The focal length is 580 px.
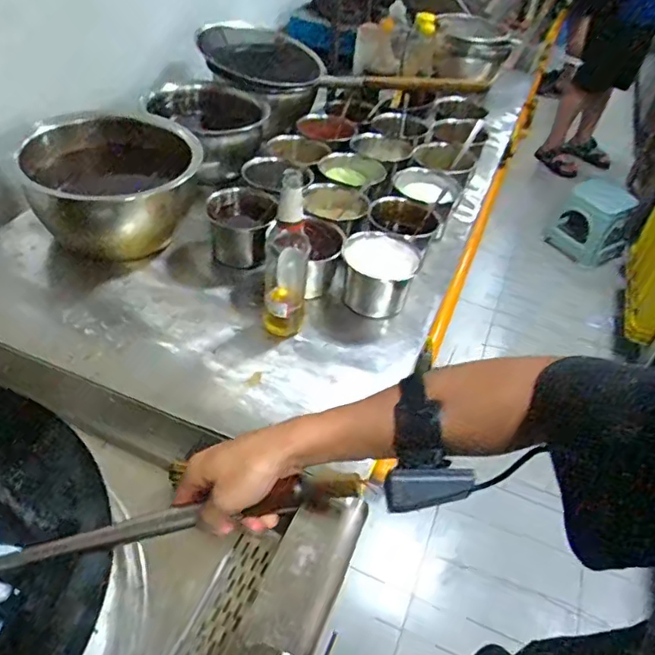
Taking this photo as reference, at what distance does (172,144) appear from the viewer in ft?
3.35

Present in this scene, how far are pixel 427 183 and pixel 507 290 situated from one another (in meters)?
1.01

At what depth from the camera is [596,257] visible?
214.2 centimetres

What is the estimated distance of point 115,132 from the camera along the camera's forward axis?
1016 mm

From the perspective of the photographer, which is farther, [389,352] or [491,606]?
[491,606]

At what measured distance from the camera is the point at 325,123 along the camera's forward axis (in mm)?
1236

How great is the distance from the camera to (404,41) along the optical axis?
1.34 m

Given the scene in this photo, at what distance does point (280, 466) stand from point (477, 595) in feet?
3.73

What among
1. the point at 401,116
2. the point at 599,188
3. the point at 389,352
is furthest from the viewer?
the point at 599,188

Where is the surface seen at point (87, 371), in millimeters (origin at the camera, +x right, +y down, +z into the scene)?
(-341, 63, 823)

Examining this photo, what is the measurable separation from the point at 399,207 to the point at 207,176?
41.0 cm

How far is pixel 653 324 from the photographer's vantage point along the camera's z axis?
5.391 ft

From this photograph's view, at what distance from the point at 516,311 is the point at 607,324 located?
1.161 ft

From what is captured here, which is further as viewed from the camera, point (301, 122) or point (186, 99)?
point (301, 122)

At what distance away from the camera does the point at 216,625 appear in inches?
25.26

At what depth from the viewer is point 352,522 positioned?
68.1 cm

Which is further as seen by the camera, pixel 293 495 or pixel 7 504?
pixel 7 504

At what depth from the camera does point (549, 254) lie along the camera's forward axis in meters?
2.08

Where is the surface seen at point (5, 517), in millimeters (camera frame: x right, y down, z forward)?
(-357, 211, 644)

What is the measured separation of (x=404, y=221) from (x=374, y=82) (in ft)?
1.29

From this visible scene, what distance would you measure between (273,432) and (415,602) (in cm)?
103.9

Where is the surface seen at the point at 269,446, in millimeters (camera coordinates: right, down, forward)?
(-46, 93, 455)

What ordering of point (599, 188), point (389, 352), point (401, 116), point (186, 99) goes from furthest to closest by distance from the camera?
point (599, 188), point (401, 116), point (186, 99), point (389, 352)
